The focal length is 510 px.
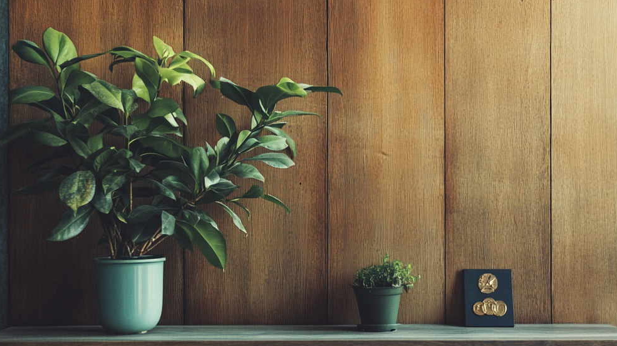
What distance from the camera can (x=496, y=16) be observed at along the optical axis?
1.62 m

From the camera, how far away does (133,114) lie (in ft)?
5.15

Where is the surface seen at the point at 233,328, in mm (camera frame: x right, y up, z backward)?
(-218, -456, -1486)

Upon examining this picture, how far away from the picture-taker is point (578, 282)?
5.16 ft

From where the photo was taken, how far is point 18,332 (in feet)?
4.62

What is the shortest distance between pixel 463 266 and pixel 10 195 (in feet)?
4.62

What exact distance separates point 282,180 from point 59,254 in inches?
28.4

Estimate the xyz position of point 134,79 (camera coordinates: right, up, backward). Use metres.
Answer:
(-0.47, 0.25, -1.40)

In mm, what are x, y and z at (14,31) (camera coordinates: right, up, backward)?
(-912, 438, -1601)

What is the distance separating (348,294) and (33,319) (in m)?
0.96

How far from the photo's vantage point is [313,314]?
1.57 m

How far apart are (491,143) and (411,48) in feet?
1.27

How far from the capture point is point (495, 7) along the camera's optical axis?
63.8 inches

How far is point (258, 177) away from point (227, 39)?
506 mm

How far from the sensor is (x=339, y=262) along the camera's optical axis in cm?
158

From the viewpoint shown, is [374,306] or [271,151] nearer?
[374,306]

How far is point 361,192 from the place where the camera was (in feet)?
5.24

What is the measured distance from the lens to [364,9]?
1621 mm

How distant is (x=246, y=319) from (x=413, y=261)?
54cm
